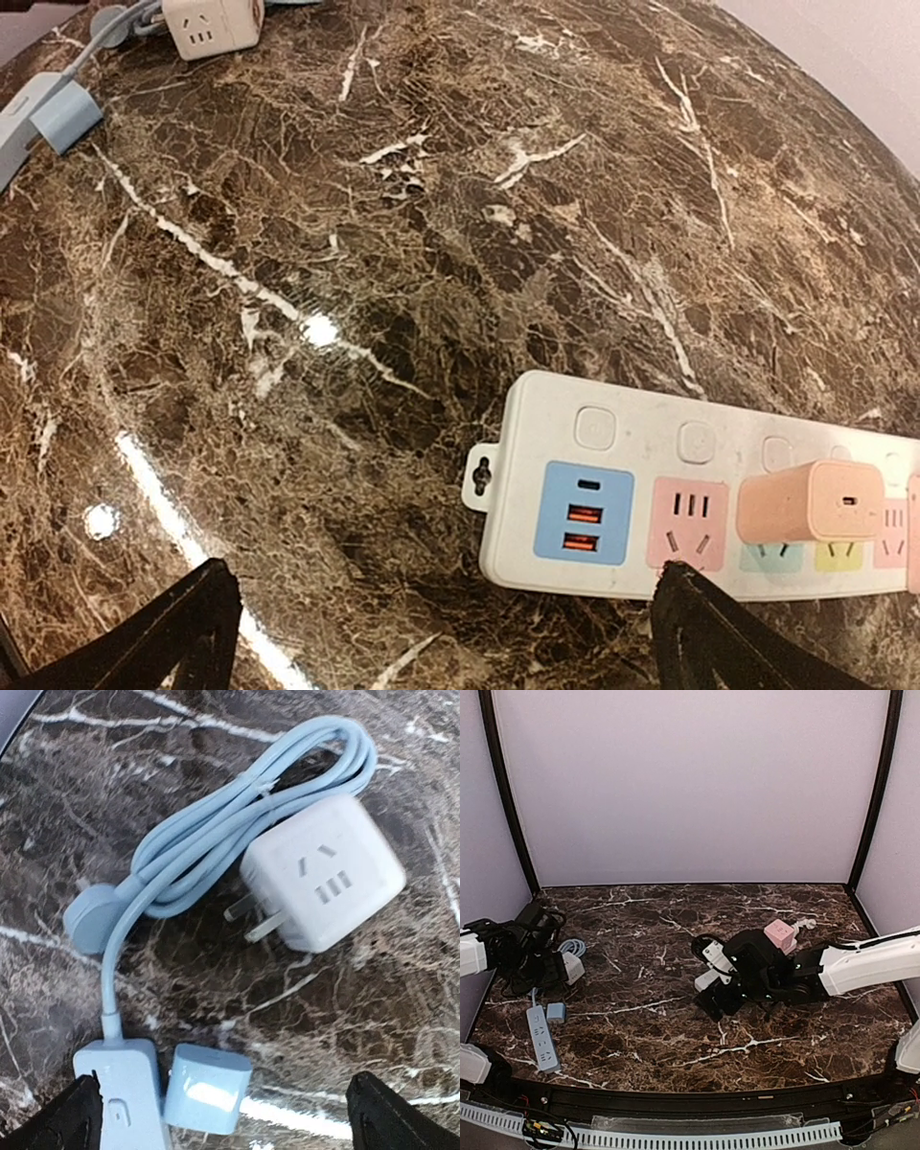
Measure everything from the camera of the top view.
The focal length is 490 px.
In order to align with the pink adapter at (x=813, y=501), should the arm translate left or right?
right
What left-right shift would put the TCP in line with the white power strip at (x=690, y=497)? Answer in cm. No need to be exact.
9 cm right
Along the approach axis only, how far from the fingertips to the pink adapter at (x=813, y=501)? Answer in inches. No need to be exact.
approx. 1 in
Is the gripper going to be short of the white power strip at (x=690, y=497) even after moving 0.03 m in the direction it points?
yes
